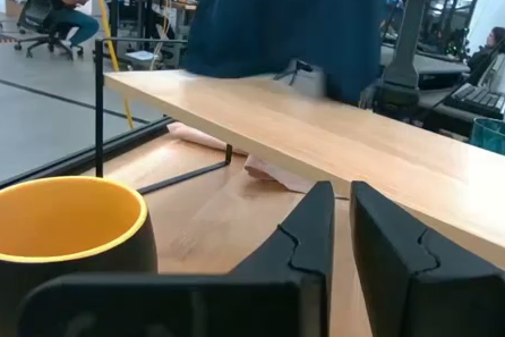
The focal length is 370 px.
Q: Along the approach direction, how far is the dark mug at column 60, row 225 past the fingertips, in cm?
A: Close to 10.5 centimetres.
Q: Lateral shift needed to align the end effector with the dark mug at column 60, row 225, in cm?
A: Approximately 17.2 centimetres left.
